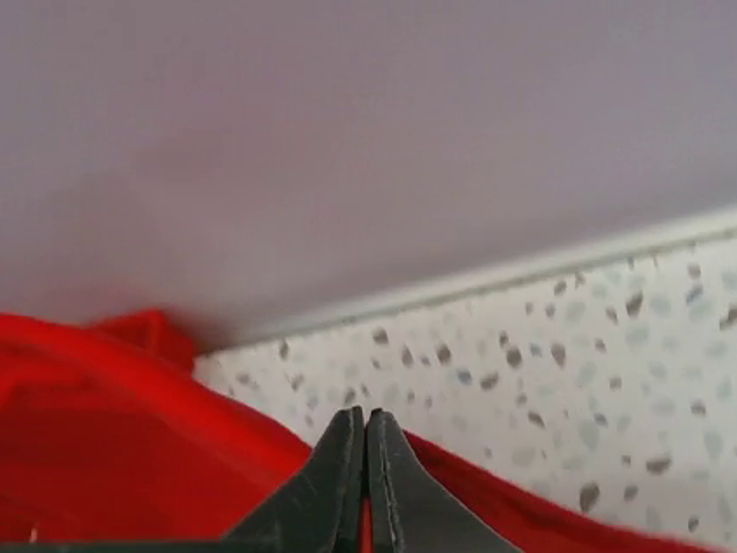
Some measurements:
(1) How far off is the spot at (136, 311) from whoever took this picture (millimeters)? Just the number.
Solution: 816
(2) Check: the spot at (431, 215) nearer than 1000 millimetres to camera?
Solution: Yes.
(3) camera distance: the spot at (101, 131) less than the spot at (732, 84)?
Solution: No.
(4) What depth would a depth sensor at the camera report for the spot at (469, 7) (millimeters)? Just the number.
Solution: 412
